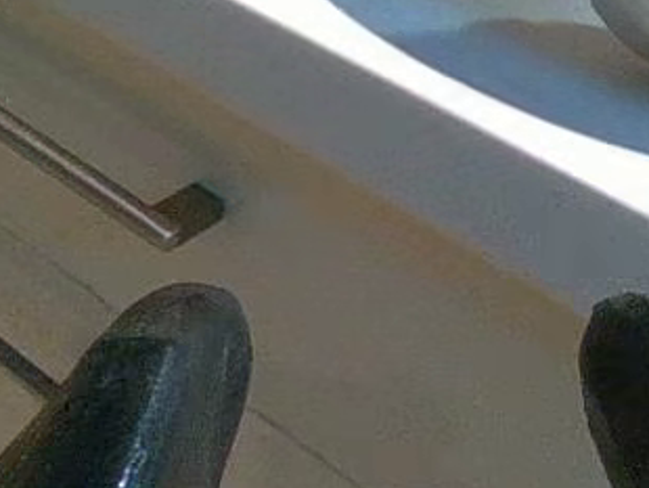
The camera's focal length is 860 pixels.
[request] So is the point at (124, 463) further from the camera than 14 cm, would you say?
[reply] Nope.
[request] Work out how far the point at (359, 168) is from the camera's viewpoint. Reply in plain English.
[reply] 24.8 cm or so.
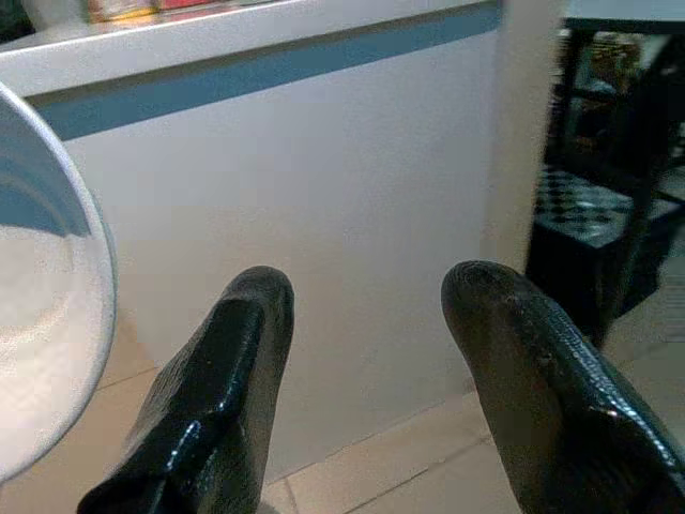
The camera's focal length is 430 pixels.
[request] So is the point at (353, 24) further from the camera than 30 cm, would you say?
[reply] Yep.
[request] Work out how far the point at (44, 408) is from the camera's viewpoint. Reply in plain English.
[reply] 17.1 cm or so.
